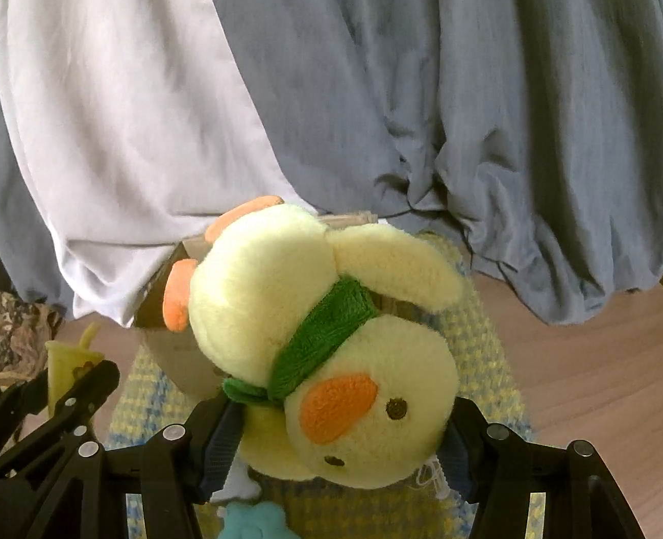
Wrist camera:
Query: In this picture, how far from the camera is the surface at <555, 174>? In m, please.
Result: 0.351m from the camera.
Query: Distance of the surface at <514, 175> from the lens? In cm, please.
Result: 41.8cm, roughly.
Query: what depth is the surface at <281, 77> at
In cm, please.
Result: Around 35.1cm.
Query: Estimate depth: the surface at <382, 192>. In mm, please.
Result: 460mm.
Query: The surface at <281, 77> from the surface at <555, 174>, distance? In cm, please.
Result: approx 39.6cm
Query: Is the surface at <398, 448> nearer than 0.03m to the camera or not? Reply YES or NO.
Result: NO.
